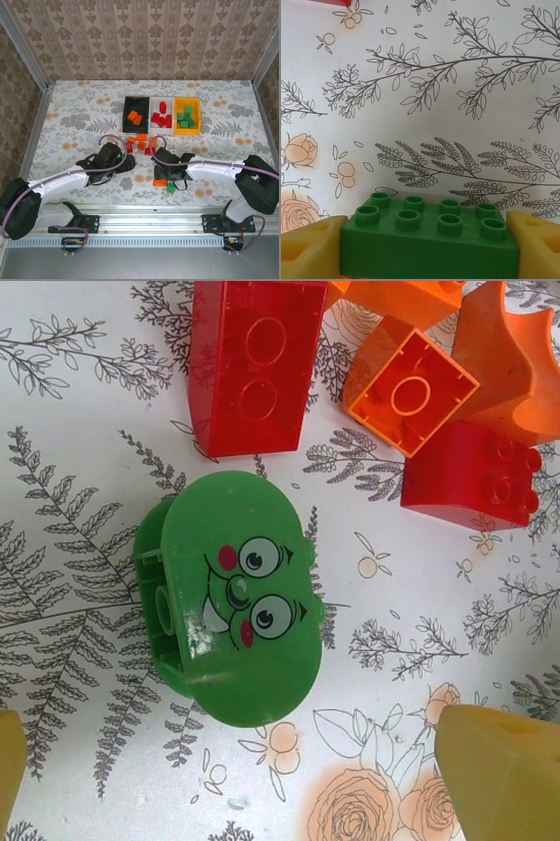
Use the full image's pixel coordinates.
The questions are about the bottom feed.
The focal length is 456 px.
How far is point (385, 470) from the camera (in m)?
0.17
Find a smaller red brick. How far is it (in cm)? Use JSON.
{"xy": [469, 474], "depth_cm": 16.4}
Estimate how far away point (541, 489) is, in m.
0.21
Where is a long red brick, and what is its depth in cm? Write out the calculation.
Pixel: (255, 362)
Edges: (189, 369), (312, 369)
Apparent size = 312 - 189 = 123 px
Real size ≈ 3.6 cm
Distance = focal length * real size / apparent size = 456 * 3.6 / 123 = 13.3 cm
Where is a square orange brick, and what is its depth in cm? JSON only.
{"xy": [411, 392], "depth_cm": 15.3}
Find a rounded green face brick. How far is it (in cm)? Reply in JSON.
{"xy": [237, 596], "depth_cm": 11.0}
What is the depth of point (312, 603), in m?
0.12
